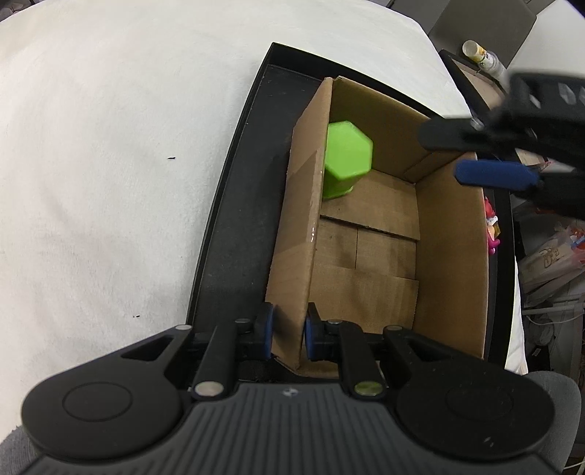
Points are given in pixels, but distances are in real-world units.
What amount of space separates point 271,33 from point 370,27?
0.232 meters

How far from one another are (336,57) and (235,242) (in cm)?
31.0

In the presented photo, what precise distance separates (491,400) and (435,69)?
1.967 ft

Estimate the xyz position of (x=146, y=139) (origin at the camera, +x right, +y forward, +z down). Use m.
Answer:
(-0.133, 0.215, -0.098)

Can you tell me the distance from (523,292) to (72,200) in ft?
3.222

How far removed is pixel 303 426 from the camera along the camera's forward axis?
4.8 centimetres

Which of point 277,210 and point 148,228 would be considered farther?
point 277,210

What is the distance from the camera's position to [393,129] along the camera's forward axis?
0.203 m

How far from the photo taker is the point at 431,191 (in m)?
0.241

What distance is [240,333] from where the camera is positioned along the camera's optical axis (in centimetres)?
10.2

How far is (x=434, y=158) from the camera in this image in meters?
0.223

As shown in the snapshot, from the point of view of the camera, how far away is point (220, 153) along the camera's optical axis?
0.765 ft

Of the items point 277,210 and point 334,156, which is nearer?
point 334,156

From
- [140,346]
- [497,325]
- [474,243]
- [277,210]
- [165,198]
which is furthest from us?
[497,325]

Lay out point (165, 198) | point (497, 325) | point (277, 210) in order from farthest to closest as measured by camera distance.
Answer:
point (497, 325)
point (277, 210)
point (165, 198)

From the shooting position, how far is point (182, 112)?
23.2 centimetres

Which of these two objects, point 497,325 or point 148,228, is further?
point 497,325

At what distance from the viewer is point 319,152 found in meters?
0.150

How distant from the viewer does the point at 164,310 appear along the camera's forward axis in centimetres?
19.0

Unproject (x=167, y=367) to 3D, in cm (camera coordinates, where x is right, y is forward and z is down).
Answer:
(-3.4, 6.6, 3.4)

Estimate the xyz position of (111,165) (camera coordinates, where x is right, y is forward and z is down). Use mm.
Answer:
(-159, 199, -71)

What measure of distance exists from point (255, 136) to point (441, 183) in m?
0.185

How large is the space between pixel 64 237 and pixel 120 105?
0.143m
